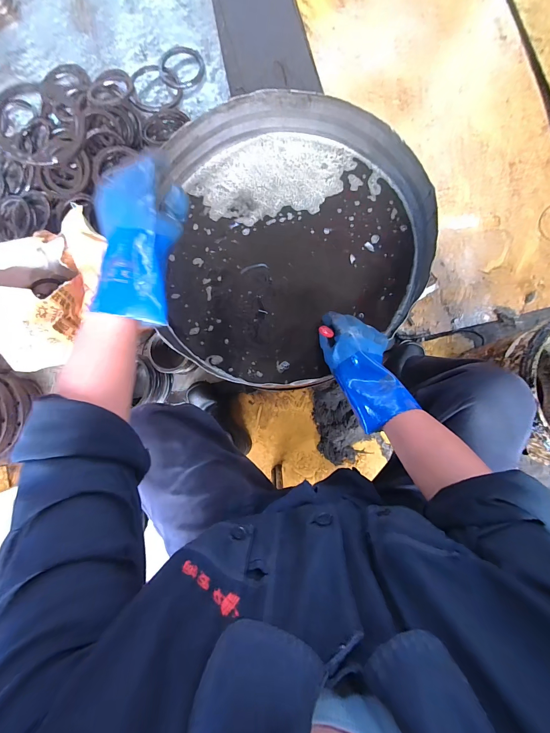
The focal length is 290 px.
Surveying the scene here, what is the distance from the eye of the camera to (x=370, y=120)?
55.0cm

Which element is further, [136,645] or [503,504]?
[503,504]

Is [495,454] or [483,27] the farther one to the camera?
[483,27]

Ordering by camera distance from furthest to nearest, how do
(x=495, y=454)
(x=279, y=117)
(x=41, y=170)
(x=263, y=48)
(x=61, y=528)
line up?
(x=263, y=48) → (x=41, y=170) → (x=279, y=117) → (x=495, y=454) → (x=61, y=528)

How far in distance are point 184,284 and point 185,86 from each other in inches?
30.64

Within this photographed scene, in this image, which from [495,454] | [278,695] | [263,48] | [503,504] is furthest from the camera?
[263,48]

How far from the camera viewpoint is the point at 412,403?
42.6 cm

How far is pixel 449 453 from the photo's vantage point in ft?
1.136

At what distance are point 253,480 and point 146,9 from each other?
4.800 ft

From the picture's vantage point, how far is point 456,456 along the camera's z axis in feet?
1.122

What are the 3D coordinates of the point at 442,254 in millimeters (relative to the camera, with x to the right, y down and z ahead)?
(502, -334, 880)

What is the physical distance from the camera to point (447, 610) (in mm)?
198

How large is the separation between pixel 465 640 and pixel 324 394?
655 millimetres

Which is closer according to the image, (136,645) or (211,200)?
(136,645)

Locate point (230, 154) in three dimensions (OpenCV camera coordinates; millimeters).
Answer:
(-95, -457, 634)

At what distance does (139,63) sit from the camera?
923 mm

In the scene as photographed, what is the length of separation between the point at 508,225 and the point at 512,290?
19.8 centimetres

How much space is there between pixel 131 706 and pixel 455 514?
0.968 ft

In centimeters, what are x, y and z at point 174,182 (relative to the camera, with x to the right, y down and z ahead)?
(-20.6, -37.9, 60.5)

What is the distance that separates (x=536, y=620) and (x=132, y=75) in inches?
55.89

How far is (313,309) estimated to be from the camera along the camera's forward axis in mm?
603

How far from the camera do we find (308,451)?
86.3 cm

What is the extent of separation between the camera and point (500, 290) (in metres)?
0.856
